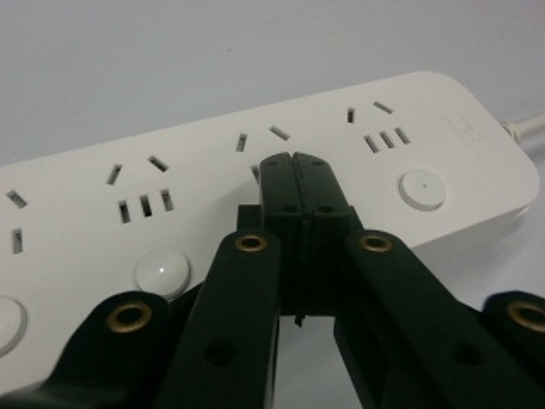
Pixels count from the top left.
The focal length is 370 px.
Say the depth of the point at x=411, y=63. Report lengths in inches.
Roughly 8.0 in from the viewpoint.
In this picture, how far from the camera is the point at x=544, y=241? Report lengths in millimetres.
Looks like 149 mm.
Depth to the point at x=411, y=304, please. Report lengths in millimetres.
Roughly 61 mm.
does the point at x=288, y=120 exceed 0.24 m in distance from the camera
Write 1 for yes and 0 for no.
0
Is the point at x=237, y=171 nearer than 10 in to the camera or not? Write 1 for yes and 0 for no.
1
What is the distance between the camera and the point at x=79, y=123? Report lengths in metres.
0.163 m, roughly.
